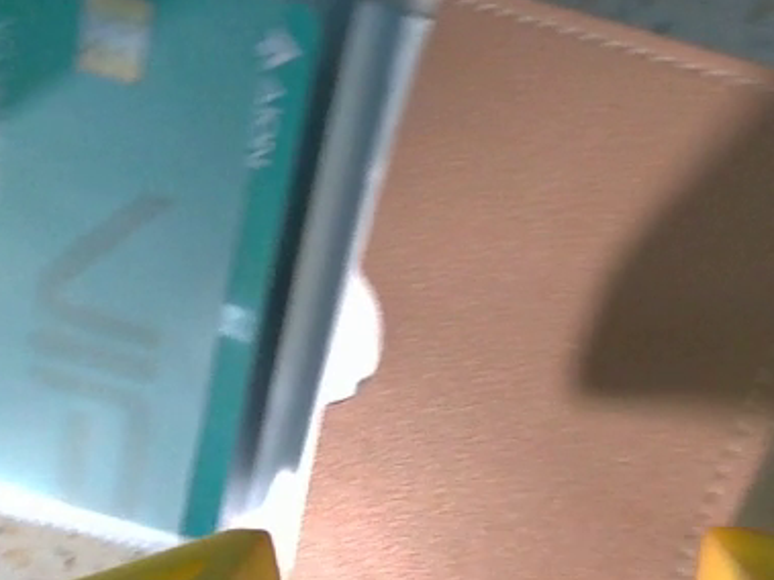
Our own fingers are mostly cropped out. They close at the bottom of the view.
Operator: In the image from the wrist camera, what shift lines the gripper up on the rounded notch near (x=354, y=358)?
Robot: Move the gripper 20 mm left and 6 mm up.
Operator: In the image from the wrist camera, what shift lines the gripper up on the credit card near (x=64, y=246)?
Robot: Move the gripper 61 mm left and 24 mm up.
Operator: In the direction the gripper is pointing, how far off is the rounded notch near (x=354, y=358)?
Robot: Something like 37 mm.
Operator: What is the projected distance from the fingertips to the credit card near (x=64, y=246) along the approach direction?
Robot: Still 37 mm.
